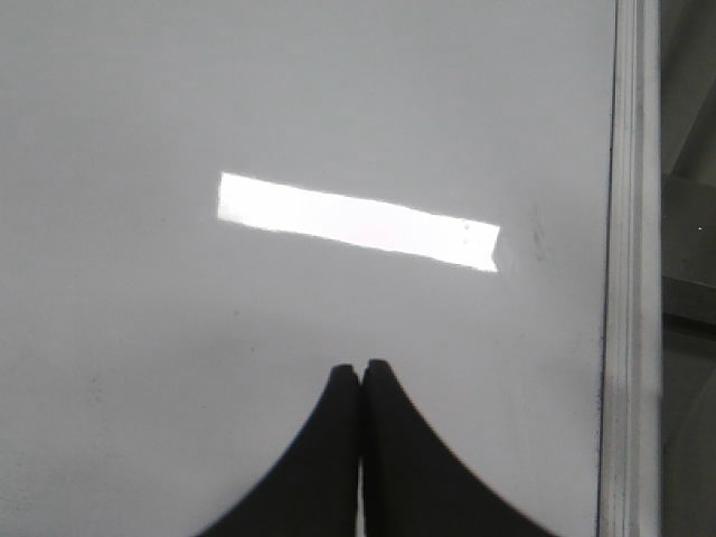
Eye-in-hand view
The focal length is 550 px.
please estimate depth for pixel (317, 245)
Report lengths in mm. 203 mm.
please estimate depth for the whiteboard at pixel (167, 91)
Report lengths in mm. 208 mm.
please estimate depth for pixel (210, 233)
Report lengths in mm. 196 mm.
